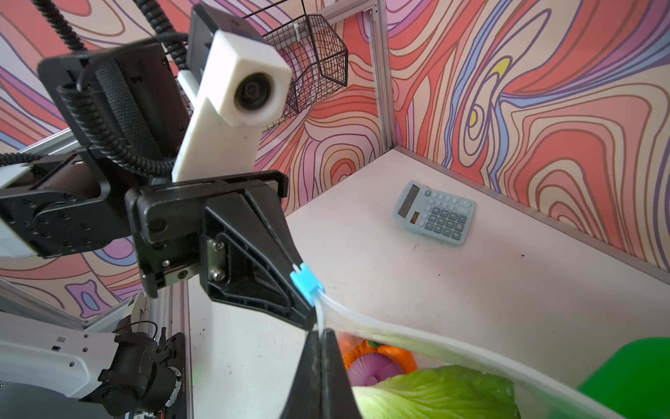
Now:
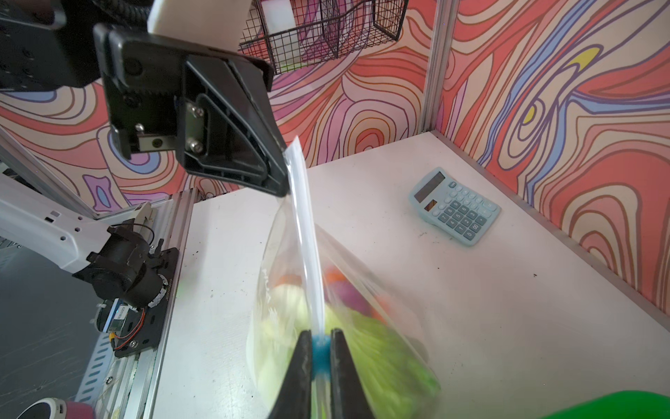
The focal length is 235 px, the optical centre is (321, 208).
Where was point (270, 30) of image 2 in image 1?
hidden
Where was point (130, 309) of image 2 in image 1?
[146, 416]
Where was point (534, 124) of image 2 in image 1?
[479, 124]
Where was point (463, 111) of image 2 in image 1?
[417, 126]
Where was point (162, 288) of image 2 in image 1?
[176, 381]
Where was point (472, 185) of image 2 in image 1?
[444, 188]
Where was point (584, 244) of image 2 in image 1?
[552, 215]
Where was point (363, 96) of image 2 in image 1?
[327, 134]
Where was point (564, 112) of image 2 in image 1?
[499, 110]
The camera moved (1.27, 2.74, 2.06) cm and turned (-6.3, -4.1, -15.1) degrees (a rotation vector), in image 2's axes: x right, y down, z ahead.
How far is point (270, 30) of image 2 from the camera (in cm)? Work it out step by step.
Match in image 1: hidden, so can't triangulate
Depth ≈ 37.7 cm
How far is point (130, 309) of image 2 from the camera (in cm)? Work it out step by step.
Match in image 1: (146, 416)
Lens distortion: small, but non-square pixels can throw off triangulation
Depth ≈ 43.9 cm
